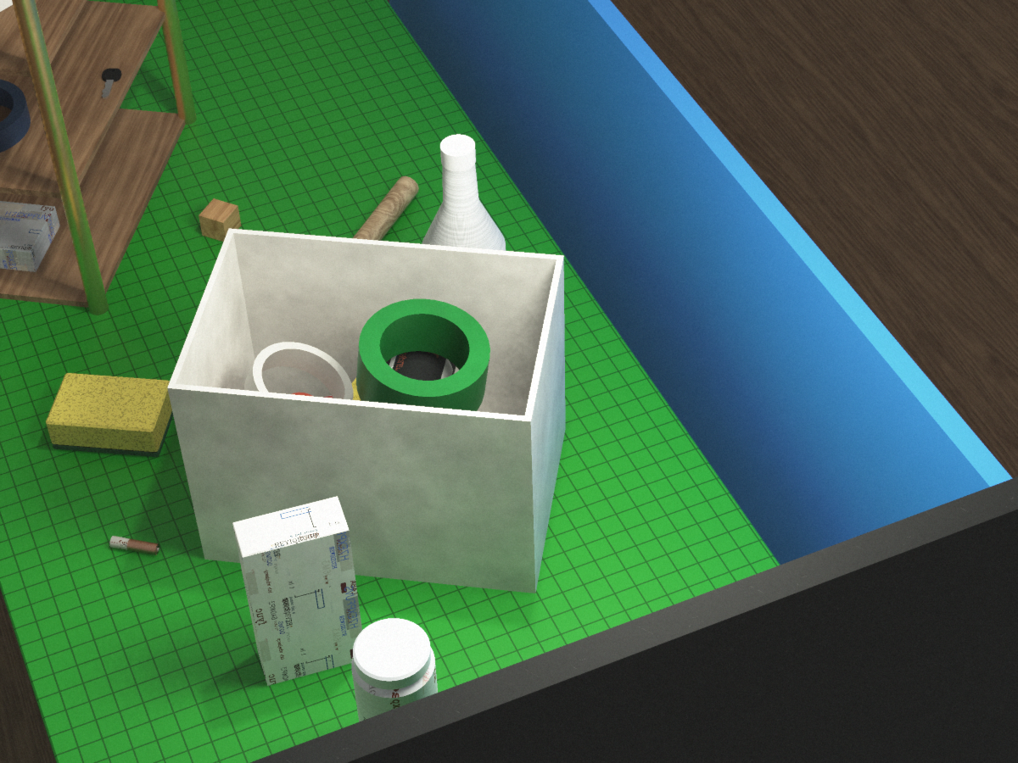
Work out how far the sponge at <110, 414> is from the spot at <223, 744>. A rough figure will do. 0.4 meters
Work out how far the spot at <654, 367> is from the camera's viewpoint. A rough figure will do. 2.1 meters
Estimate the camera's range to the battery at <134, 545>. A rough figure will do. 1.7 meters
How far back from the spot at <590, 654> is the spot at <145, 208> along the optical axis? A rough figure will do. 1.1 meters
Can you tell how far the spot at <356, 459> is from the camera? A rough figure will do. 1.6 meters
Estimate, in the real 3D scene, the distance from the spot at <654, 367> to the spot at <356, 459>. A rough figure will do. 0.6 meters
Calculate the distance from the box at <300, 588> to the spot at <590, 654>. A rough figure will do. 0.6 meters
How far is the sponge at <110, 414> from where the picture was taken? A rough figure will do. 1.8 meters
